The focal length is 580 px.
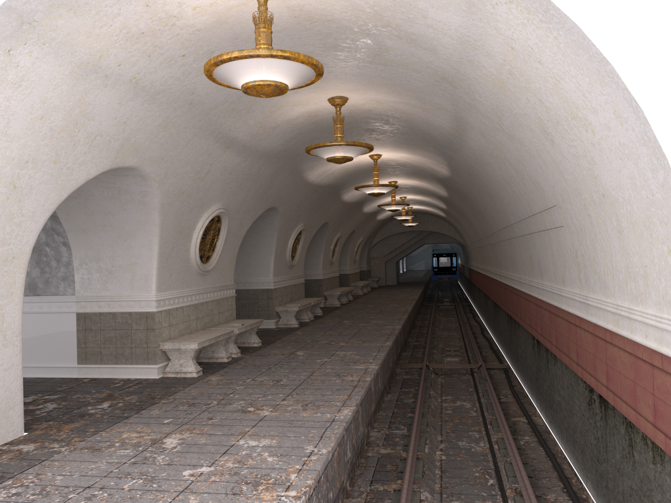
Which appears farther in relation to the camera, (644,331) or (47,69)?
(47,69)

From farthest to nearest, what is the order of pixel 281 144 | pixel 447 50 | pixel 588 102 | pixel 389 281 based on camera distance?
pixel 389 281
pixel 281 144
pixel 447 50
pixel 588 102

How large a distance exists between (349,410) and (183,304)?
407 centimetres

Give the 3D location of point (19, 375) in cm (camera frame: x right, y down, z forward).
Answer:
(-313, 123, 576)

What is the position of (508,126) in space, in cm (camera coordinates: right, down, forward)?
(187, -135, 628)

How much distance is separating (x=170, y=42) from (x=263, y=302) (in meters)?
9.50

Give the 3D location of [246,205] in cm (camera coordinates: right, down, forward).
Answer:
(-173, -89, 1122)

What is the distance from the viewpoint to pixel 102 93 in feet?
18.4

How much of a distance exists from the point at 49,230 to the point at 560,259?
7.13 m

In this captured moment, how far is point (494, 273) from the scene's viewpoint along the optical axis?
641 inches

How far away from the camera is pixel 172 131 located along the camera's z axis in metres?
7.16

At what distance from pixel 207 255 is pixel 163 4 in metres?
5.79

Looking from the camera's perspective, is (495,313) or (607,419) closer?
(607,419)

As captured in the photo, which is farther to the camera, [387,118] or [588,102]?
[387,118]

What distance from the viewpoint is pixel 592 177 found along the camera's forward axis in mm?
4715

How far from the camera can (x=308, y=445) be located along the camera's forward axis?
5.22 m

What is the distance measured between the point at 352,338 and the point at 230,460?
721 cm

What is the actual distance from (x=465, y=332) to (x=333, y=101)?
12936mm

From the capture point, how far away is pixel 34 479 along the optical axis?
15.0 feet

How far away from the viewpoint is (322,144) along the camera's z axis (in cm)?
807

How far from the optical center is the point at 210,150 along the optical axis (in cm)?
837

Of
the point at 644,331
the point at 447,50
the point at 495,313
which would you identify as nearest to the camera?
the point at 644,331

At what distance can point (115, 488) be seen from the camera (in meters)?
4.33
